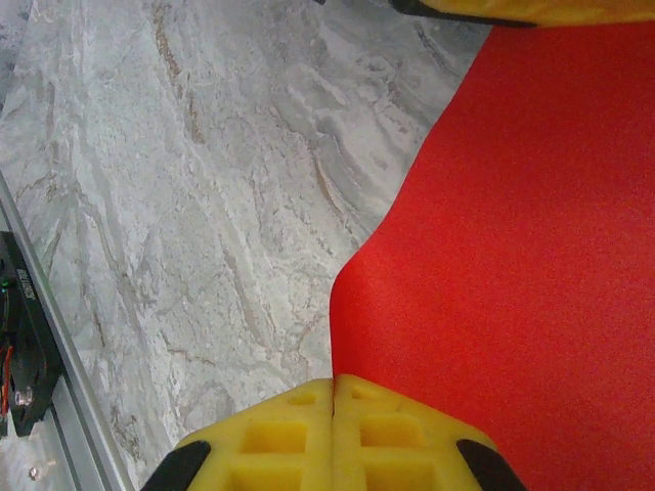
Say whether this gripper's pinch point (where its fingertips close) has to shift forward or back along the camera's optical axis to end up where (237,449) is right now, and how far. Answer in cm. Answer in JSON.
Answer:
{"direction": "back", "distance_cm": 3.0}

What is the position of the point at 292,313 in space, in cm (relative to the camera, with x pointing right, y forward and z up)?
(-1.3, 14.7, -2.5)

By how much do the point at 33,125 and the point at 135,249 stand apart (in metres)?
0.27

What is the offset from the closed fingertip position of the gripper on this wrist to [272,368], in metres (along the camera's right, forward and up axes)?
(-0.022, 0.056, -0.011)

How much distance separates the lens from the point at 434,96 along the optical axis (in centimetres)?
12.1

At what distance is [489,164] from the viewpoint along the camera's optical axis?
0.10 m

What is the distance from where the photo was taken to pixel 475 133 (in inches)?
4.26

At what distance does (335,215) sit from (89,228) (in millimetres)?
212

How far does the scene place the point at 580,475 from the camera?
8.7cm

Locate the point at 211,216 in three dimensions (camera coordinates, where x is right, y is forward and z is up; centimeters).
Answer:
(-5.4, 18.5, 1.4)

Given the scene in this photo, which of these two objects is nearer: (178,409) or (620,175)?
(620,175)

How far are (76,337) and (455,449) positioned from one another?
28.0 centimetres

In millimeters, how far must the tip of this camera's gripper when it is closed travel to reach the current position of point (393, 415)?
25

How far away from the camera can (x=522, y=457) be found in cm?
9.4

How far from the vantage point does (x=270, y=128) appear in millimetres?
166

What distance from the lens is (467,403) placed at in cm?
10.3

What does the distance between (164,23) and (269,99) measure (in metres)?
0.12

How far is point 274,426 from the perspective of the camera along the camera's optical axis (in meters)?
0.07

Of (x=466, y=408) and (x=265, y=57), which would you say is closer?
(x=466, y=408)

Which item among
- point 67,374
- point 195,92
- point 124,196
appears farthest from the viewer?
point 67,374

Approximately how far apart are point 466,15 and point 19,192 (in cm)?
44.7

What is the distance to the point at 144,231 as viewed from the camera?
22.2cm

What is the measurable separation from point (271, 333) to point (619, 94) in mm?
127

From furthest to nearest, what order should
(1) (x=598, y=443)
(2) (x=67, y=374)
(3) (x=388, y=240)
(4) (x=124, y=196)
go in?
(2) (x=67, y=374) > (4) (x=124, y=196) > (3) (x=388, y=240) > (1) (x=598, y=443)

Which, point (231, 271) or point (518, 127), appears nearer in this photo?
point (518, 127)

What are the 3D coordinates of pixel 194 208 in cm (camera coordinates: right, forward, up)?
(-6.5, 19.4, 1.8)

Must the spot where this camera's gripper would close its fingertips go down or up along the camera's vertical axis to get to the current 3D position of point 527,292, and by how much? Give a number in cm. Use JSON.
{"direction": "up", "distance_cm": 2.4}
